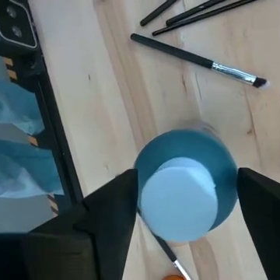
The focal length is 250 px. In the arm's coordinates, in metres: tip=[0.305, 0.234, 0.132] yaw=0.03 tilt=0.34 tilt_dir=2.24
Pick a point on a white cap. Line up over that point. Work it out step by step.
White cap: pixel (178, 197)
Going straight down, the gripper lands at: (194, 180)
Gap right in the picture ~ -0.003 m
Gap up in the picture ~ 0.000 m
Picture right, in the arm's axes = (cos(yaw), sin(yaw)) = (cos(0.03), sin(0.03)) = (1.000, 0.030)
Picture up, in the arm's axes = (-sin(yaw), cos(yaw)) = (-0.030, 1.000)
Move = gap right * picture right + gap up * picture up = -0.003 * (1.000, 0.030) + 0.000 * (-0.030, 1.000) = (-0.003, 0.000) m
Target = tip + move = (0.305, 0.234) + (-0.003, 0.000) = (0.302, 0.234) m
Distance to move = sqrt((-0.003)**2 + 0.000**2) = 0.003 m
Lined up already (within 0.02 m)? 0.003 < 0.02, so yes
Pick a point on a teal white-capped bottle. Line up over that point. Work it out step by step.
Teal white-capped bottle: pixel (186, 183)
Going straight down, the gripper lands at: (194, 180)
Gap right in the picture ~ -0.001 m
Gap up in the picture ~ 0.005 m
Picture right, in the arm's axes = (cos(yaw), sin(yaw)) = (cos(0.03), sin(0.03)) = (1.000, 0.030)
Picture up, in the arm's axes = (-sin(yaw), cos(yaw)) = (-0.030, 1.000)
Move = gap right * picture right + gap up * picture up = -0.001 * (1.000, 0.030) + 0.005 * (-0.030, 1.000) = (-0.001, 0.005) m
Target = tip + move = (0.305, 0.234) + (-0.001, 0.005) = (0.304, 0.239) m
Distance to move = sqrt((-0.001)**2 + 0.005**2) = 0.005 m
Lined up already (within 0.02 m)? 0.005 < 0.02, so yes
